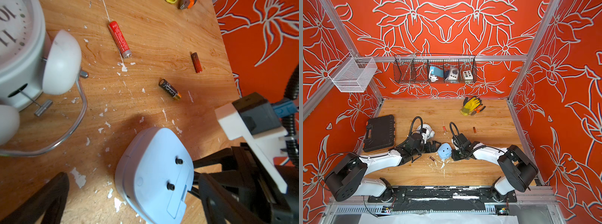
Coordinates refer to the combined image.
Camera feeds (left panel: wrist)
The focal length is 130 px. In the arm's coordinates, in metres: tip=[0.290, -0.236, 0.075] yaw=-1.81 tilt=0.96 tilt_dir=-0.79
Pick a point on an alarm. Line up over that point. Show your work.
Alarm: pixel (152, 174)
Going straight down, the gripper lands at: (105, 170)
Error right in the image: about 0.037 m
Error up in the image: about -0.002 m
Image right, in the arm's axes = (cos(yaw), sin(yaw)) = (cos(-1.81), sin(-1.81)) = (-0.237, -0.972)
Image up, in the arm's axes = (-sin(yaw), cos(yaw)) = (0.972, -0.237)
Move = error right * image right + error up * image up = 0.037 * (-0.237, -0.972) + (-0.002) * (0.972, -0.237) = (-0.011, -0.035) m
Target = tip + move = (0.290, -0.236) + (-0.011, -0.035) = (0.279, -0.271) m
Length of the move = sqrt((-0.011)^2 + (-0.035)^2) = 0.037 m
Lined up before moving (within 0.02 m)? 0.037 >= 0.02, so no
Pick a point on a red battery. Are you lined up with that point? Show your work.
Red battery: pixel (119, 39)
Going straight down, the gripper lands at: (105, 170)
Error right in the image: about 0.003 m
Error up in the image: about 0.160 m
Image right, in the arm's axes = (cos(yaw), sin(yaw)) = (cos(-1.81), sin(-1.81)) = (-0.237, -0.972)
Image up, in the arm's axes = (-sin(yaw), cos(yaw)) = (0.972, -0.237)
Move = error right * image right + error up * image up = 0.003 * (-0.237, -0.972) + 0.160 * (0.972, -0.237) = (0.155, -0.041) m
Target = tip + move = (0.290, -0.236) + (0.155, -0.041) = (0.445, -0.277) m
Length of the move = sqrt(0.155^2 + (-0.041)^2) = 0.160 m
Lined up (within 0.02 m)? 0.160 >= 0.02, so no
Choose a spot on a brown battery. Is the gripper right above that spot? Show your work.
Brown battery: pixel (196, 62)
Going straight down, the gripper lands at: (105, 170)
Error right in the image: about 0.222 m
Error up in the image: about 0.218 m
Image right, in the arm's axes = (cos(yaw), sin(yaw)) = (cos(-1.81), sin(-1.81)) = (-0.237, -0.972)
Image up, in the arm's axes = (-sin(yaw), cos(yaw)) = (0.972, -0.237)
Move = error right * image right + error up * image up = 0.222 * (-0.237, -0.972) + 0.218 * (0.972, -0.237) = (0.159, -0.267) m
Target = tip + move = (0.290, -0.236) + (0.159, -0.267) = (0.449, -0.503) m
Length of the move = sqrt(0.159^2 + (-0.267)^2) = 0.311 m
Lined up (within 0.02 m)? 0.311 >= 0.02, so no
